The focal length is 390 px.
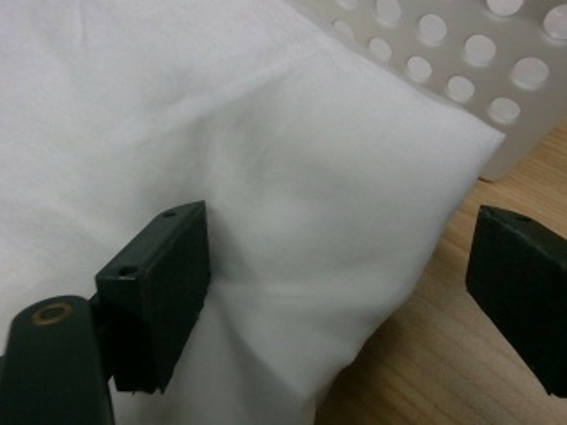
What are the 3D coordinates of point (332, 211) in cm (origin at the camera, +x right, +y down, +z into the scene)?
(1.1, 0.0, 8.7)

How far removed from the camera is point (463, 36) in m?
0.107

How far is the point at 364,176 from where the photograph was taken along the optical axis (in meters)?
0.085

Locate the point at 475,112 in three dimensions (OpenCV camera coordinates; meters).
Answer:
(0.063, -0.033, 0.123)

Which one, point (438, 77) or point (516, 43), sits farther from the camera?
point (438, 77)

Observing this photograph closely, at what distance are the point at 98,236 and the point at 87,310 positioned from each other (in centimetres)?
4.5

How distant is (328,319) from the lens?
0.086 metres

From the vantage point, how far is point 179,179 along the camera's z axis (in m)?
0.103

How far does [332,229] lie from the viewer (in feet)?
0.286

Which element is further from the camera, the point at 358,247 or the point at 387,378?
the point at 387,378

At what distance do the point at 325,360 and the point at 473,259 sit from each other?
0.045 metres

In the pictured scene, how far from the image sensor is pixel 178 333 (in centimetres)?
7.9

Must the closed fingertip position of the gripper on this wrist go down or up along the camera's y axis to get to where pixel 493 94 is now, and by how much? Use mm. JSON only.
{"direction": "up", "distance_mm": 43}

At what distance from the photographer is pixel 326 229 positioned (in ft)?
0.287

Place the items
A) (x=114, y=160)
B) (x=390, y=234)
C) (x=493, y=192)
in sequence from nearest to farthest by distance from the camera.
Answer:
1. (x=390, y=234)
2. (x=114, y=160)
3. (x=493, y=192)

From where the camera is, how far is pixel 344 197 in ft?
0.284

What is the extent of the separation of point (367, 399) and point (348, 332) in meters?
0.042

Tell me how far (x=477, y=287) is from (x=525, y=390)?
4.7 centimetres

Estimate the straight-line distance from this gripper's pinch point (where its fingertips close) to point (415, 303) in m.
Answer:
0.041

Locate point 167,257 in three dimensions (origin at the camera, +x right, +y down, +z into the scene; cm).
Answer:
(-2.2, 0.9, 7.6)

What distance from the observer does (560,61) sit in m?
0.096

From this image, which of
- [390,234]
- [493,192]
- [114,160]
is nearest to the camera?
[390,234]

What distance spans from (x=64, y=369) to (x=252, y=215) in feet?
0.168

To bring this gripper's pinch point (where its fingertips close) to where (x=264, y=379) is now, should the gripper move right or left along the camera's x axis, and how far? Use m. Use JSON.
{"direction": "left", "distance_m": 0.018}

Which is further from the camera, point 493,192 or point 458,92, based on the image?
point 493,192

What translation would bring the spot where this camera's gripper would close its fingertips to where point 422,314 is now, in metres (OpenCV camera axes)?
(0.032, 0.027, 0.012)
